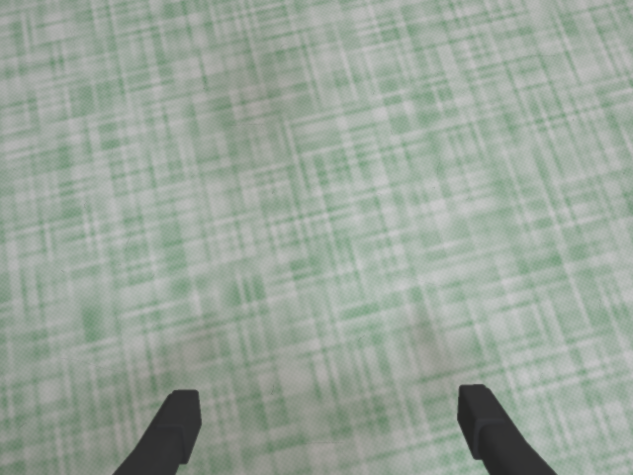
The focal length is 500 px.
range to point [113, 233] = 0.271 m
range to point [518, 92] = 0.288 m
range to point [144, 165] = 0.280 m
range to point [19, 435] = 0.248 m
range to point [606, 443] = 0.245 m
